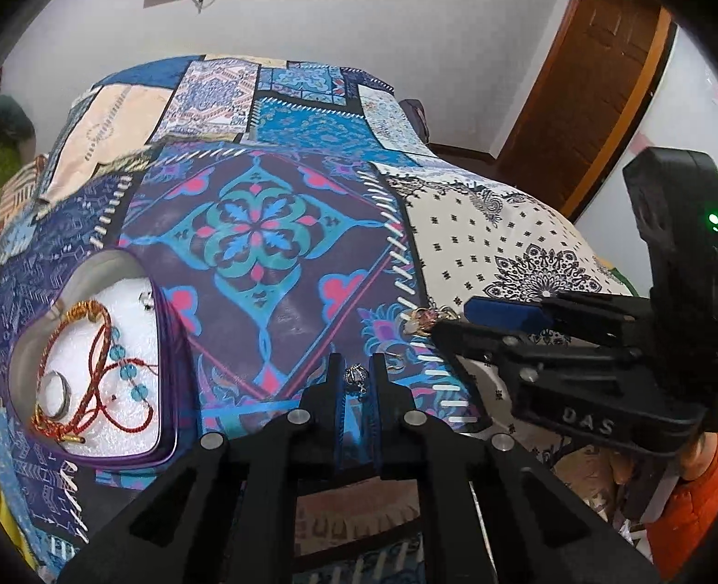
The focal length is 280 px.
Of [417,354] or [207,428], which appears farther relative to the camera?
[417,354]

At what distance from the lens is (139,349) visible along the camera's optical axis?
0.276ft

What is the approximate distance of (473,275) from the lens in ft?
0.68

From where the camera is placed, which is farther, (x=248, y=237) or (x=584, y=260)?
(x=584, y=260)

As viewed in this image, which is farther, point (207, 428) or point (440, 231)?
point (440, 231)

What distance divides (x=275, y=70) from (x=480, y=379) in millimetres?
669

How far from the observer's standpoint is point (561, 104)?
3.776 feet

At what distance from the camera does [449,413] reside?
0.13 m

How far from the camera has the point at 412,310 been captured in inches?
6.84

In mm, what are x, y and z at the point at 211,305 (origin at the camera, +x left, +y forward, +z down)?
(75, 130, 7)

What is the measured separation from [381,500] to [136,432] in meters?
0.10

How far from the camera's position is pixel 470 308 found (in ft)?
0.55

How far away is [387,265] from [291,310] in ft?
0.22

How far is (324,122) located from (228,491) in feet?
1.78

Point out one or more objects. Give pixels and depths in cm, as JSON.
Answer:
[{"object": "small silver charm", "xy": [358, 376], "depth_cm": 13.8}]

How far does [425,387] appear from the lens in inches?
5.60

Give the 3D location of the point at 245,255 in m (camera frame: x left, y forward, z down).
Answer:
(0.063, 0.148, -0.020)

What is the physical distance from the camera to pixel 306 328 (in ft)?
0.46
